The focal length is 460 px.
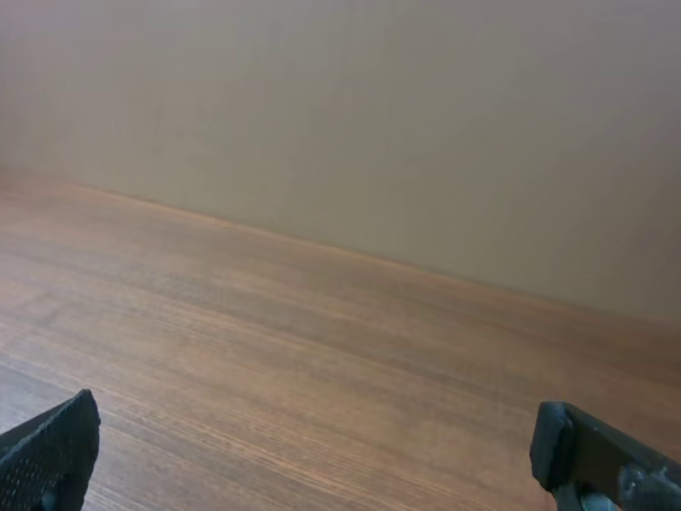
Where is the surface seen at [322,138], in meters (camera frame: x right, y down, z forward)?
(-0.024, -0.156, 0.614)

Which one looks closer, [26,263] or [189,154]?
[26,263]

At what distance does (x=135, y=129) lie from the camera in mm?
693

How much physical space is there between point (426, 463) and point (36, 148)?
79.7 centimetres

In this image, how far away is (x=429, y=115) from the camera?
565mm

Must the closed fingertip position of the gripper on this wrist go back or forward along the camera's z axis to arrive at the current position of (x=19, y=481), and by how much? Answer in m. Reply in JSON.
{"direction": "back", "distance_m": 0.026}

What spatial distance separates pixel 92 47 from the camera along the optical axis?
2.167 feet

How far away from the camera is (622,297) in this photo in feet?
1.904

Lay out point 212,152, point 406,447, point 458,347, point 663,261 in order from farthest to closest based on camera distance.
point 212,152, point 663,261, point 458,347, point 406,447

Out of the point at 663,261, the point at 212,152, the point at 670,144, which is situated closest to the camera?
the point at 670,144

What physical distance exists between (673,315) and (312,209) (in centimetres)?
47.4

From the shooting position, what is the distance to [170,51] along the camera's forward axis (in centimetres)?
62.9

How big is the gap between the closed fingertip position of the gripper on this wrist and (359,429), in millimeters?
277

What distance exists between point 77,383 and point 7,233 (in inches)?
13.03

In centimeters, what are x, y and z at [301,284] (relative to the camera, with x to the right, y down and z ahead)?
(-4.7, 3.5, 54.8)

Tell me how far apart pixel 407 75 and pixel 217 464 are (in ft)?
1.527

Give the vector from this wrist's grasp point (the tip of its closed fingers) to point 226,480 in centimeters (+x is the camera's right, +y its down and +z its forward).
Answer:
(-7.0, 11.1, 20.0)

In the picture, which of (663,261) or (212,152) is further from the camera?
(212,152)

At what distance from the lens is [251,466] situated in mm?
308

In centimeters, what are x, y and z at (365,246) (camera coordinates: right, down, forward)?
(3.4, -1.3, 65.5)

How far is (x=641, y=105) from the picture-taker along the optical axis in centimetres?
50.1

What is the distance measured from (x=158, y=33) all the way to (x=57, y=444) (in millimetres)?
675

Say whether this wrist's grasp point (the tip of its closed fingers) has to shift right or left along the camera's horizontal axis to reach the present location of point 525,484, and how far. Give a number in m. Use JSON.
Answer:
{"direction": "right", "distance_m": 0.134}

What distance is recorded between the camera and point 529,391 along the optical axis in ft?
1.389

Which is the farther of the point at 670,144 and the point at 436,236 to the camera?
the point at 436,236

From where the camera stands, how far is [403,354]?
449mm

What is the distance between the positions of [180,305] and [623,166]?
0.511 metres
